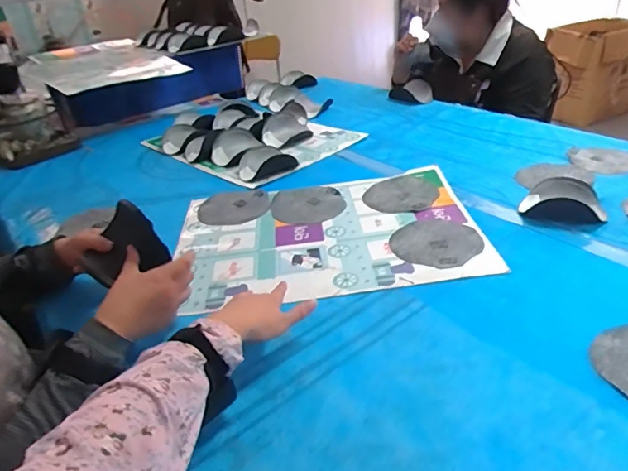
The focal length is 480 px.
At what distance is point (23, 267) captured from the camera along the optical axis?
78.6cm

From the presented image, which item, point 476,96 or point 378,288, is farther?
point 476,96

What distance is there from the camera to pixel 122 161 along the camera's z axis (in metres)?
1.423

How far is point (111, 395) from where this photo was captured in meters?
0.386

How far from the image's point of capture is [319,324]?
65.1cm

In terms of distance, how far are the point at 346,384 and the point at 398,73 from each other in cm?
138.4

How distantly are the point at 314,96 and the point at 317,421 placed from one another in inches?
51.50

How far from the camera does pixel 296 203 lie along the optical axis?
98.1 centimetres

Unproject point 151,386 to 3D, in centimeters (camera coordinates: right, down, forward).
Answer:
(-13.6, 12.7, 40.3)

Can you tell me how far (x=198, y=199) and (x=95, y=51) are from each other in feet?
5.116

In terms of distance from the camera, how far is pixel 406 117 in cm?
137.3

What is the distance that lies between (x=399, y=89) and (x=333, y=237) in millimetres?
893

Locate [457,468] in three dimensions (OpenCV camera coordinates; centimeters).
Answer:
(14.1, 22.7, 45.7)

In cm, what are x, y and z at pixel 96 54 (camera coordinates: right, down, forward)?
(-96.7, -80.6, 220.4)

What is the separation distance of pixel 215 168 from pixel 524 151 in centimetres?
75.3

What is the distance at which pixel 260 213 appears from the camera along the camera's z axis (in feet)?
3.176

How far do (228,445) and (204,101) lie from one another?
1.656m

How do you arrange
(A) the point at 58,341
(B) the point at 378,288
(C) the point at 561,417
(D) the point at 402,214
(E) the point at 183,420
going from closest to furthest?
(E) the point at 183,420
(C) the point at 561,417
(A) the point at 58,341
(B) the point at 378,288
(D) the point at 402,214

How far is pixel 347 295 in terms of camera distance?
0.703 meters

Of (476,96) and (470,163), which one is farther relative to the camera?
(476,96)

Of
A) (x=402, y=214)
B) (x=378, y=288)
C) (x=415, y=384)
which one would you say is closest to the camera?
(x=415, y=384)

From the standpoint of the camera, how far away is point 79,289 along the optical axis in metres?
0.856

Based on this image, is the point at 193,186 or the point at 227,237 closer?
the point at 227,237
